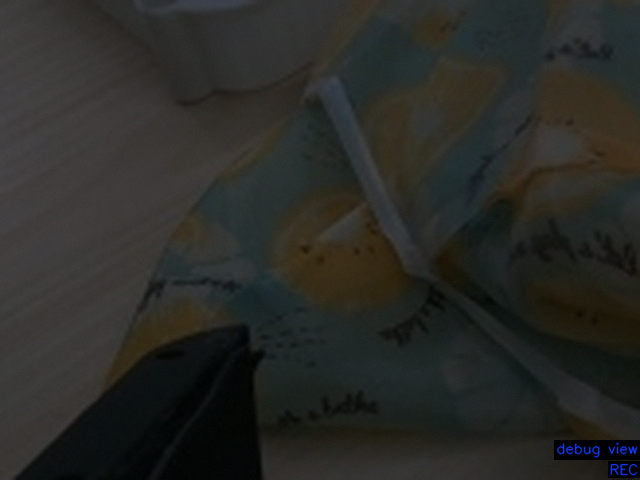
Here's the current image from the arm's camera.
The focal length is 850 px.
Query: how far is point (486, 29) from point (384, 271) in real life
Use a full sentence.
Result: The straight-line distance between point (384, 271) and point (486, 29) is 3.2 inches.
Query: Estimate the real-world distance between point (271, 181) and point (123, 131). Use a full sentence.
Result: In the real scene, point (271, 181) and point (123, 131) are separated by 3.1 inches, point to point.
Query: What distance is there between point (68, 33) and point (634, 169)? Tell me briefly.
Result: Straight-line distance, point (68, 33) to point (634, 169): 10.0 inches.
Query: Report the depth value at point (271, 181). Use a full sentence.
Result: As far as I can tell, point (271, 181) is 9.6 inches from the camera.
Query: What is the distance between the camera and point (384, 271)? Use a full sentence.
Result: The image puts point (384, 271) at a depth of 8.5 inches.
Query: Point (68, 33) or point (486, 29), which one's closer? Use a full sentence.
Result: In the comparison between point (486, 29) and point (68, 33), the closer to the camera is point (486, 29).
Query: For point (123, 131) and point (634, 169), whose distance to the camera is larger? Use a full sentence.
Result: Of the two, point (123, 131) and point (634, 169), the farther is point (123, 131).
